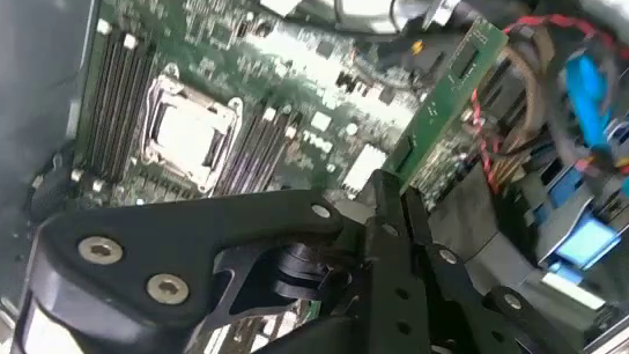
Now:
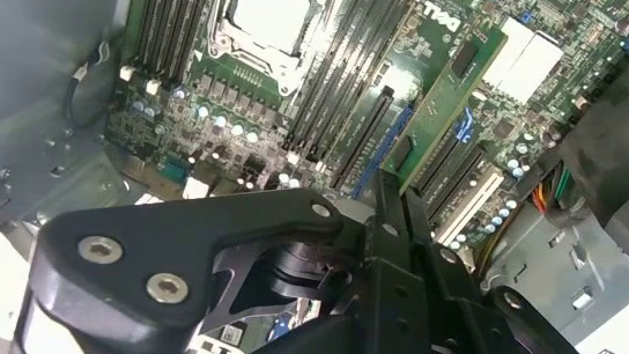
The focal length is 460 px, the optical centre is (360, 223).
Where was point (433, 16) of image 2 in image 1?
[310, 141]
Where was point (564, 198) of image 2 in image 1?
hidden
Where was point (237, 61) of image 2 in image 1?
[164, 168]
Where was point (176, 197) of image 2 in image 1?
hidden
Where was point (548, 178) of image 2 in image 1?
hidden
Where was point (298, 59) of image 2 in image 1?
[211, 168]
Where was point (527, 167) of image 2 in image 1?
hidden
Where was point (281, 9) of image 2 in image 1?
[193, 134]
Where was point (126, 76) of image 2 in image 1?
[77, 177]
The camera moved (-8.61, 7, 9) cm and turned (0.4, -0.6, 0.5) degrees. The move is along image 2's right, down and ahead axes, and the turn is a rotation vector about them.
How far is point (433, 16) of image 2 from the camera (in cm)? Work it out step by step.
In image 1: (310, 141)
Lens distortion: small
With the camera's turn undone = (310, 141) rotated by (-0.4, 0.6, -0.5) degrees = (314, 145)
Disparity in y = 145 - 16 = 129 px
Pixels from centre = 145 - 223 = -78 px
Depth = (focal length × move down - pixels from centre × move ahead) / disparity = (460 × 7 - (-78) × 9) / 129 = (3220 - (-702)) / 129 = 3922 / 129 = 30.4 cm
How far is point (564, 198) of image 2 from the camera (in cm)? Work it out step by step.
In image 1: hidden, so can't triangulate
Depth ≈ 31.0 cm
